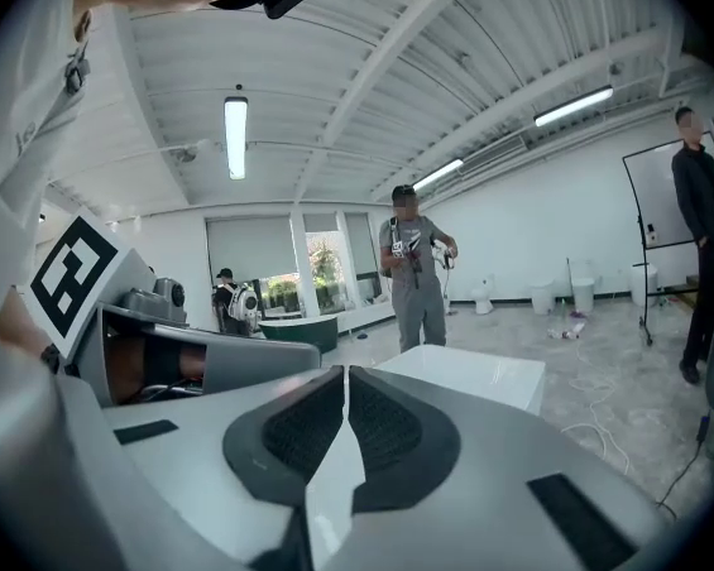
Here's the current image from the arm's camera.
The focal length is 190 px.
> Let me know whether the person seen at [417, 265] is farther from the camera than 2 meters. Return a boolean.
false
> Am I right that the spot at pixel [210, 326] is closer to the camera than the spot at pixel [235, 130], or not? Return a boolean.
false
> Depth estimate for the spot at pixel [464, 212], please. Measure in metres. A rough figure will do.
approximately 3.7 meters
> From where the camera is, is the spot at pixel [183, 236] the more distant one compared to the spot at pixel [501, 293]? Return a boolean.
false
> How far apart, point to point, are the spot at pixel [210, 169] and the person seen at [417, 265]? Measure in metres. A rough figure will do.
approximately 2.9 meters
